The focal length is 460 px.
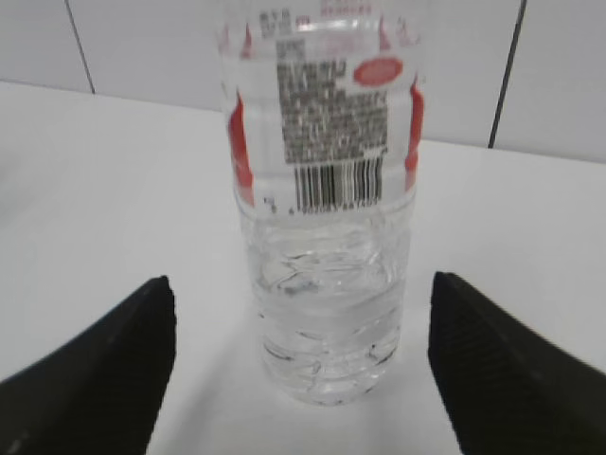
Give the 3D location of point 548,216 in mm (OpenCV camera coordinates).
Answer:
(155, 4, 298)

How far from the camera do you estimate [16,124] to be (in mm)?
446

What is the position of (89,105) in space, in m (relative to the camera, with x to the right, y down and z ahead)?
(-0.219, -0.106, 0.476)

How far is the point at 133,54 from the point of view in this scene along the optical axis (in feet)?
1.50

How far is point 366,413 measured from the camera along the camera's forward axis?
19.5 centimetres

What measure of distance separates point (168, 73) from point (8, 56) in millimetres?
212

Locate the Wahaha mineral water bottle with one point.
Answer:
(322, 218)

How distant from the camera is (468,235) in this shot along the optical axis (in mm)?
286

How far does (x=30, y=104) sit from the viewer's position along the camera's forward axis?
0.48 metres

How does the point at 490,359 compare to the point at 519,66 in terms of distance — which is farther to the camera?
the point at 519,66

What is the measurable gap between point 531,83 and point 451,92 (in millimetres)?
56

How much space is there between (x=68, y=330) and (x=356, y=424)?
15.0 cm

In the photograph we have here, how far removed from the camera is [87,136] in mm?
422

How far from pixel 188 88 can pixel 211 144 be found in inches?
3.72

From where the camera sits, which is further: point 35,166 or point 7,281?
point 35,166

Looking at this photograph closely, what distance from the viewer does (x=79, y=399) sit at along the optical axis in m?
0.07

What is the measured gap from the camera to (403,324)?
9.08 inches

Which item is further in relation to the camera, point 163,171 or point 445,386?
point 163,171
